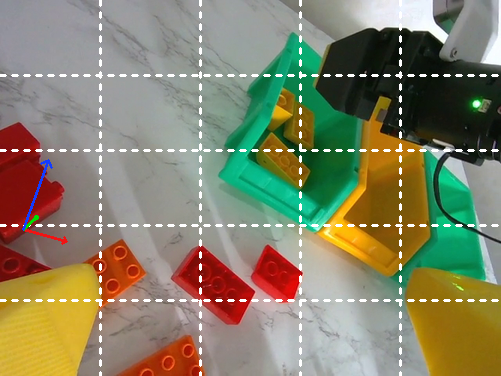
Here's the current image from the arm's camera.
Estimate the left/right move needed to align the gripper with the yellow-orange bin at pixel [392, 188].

Maybe 0.190 metres right.

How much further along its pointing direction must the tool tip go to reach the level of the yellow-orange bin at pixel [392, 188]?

About 0.300 metres.

